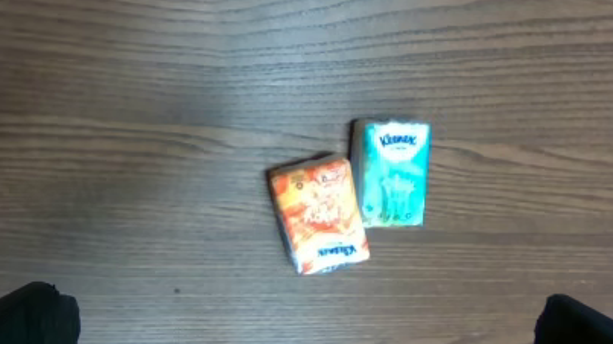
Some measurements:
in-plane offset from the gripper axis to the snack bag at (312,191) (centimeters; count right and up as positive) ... [0.6, -10.1]
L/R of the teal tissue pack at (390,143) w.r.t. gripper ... right
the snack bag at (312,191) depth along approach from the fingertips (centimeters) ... 20.7
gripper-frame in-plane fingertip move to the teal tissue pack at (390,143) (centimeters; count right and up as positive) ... [5.9, -7.8]
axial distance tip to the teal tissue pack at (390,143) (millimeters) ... 229
